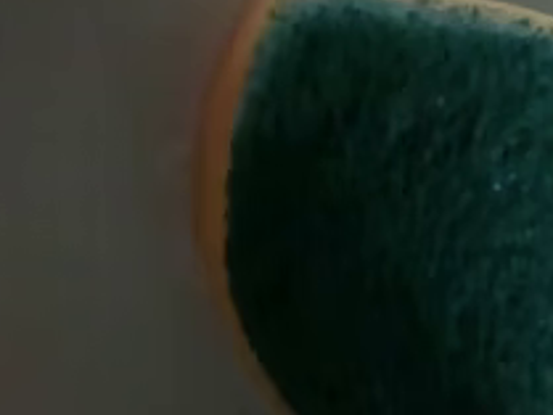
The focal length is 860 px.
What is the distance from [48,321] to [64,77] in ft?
0.07

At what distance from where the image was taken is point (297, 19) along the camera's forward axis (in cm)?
8.4

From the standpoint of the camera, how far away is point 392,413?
75 millimetres

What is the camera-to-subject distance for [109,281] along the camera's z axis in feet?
0.28

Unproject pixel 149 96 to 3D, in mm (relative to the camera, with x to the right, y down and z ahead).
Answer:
(-11, -10, 84)

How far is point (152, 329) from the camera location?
0.09 metres

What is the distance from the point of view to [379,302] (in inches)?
2.99

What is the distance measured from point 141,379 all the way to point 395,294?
27 millimetres

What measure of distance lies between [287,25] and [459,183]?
0.89 inches

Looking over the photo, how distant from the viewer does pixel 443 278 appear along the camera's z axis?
74 millimetres

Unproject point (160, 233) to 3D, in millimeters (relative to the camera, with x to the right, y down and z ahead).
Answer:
(-10, 3, 85)

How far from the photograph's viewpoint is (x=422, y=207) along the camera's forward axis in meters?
0.08

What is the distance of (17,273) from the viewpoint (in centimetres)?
8.2

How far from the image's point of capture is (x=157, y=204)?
8.5 centimetres

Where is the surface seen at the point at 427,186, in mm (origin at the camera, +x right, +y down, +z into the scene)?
(14, -2, 77)
